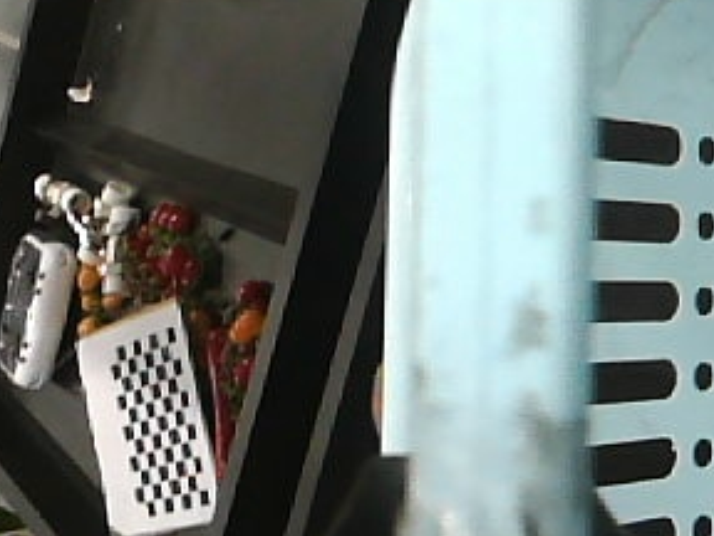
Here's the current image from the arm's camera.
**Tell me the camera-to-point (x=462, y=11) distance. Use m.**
About 0.090 metres

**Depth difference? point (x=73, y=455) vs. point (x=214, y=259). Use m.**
About 0.185 metres

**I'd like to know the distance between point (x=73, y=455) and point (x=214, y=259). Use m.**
About 0.331 metres

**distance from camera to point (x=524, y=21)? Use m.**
About 0.088 metres

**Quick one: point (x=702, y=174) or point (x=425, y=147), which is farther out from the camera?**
Point (x=702, y=174)

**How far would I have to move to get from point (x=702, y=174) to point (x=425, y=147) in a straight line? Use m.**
About 0.225 metres

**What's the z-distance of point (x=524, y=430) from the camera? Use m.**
About 0.083 metres

